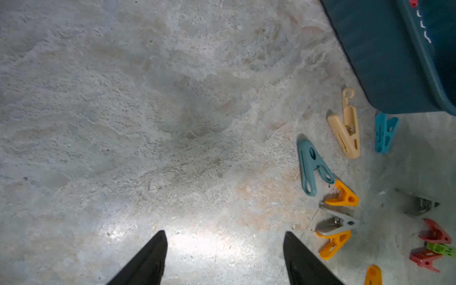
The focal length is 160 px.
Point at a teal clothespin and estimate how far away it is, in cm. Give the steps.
Position in the image: (385, 127)
Edge pixels: (377, 151), (387, 120)
Size in pixels = √((387 - 377)² + (151 - 120)²) = 33 px
Physical size ≈ 4.0 cm
Distance = focal length × physical size / size in pixels = 160 × 4.0 / 33 = 19.4 cm
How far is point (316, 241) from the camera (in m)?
0.191
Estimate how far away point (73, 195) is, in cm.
12.6
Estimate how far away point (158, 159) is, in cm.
14.2
